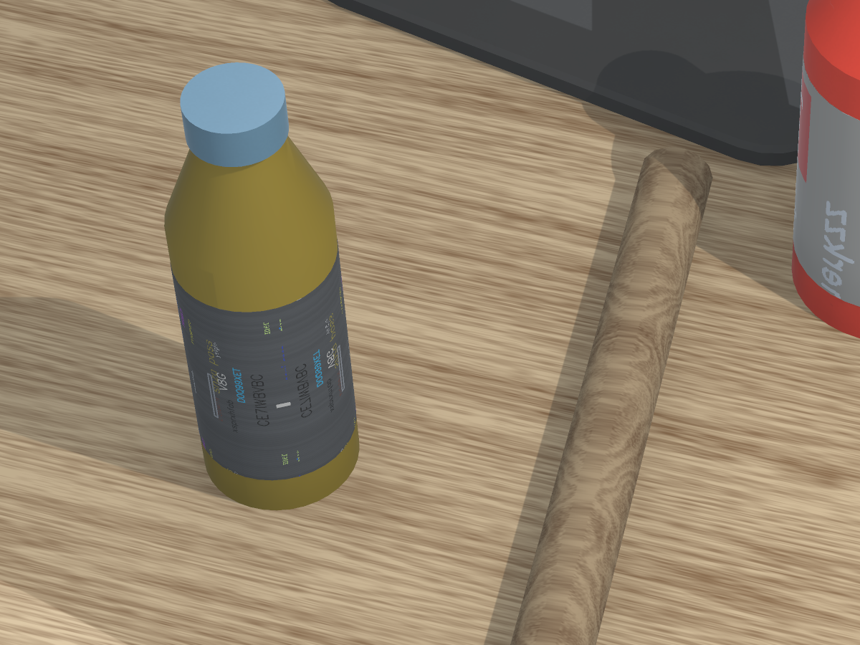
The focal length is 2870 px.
- farther target (the spot at (98, 31), the bottle at (260, 297)): spot at (98, 31)
- farther target (the spot at (302, 299), the spot at (284, 79)): spot at (284, 79)
- farther target (the spot at (821, 33), the spot at (783, 39)): spot at (783, 39)
- the spot at (77, 261) z distance from camera (cm): 99.4
- sensor-to-spot at (165, 262) distance (cm): 99.1
